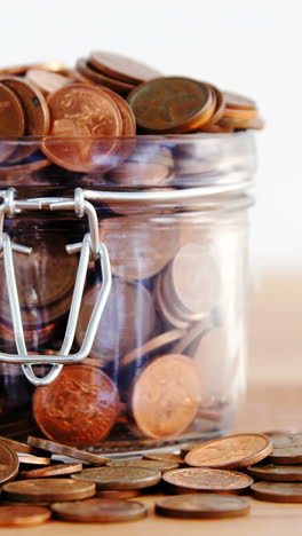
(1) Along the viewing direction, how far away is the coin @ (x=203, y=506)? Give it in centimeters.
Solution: 30.9
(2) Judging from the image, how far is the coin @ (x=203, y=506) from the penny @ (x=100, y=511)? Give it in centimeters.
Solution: 2.2
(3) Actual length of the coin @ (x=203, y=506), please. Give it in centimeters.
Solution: 2.0
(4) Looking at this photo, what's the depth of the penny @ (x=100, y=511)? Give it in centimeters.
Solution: 30.7
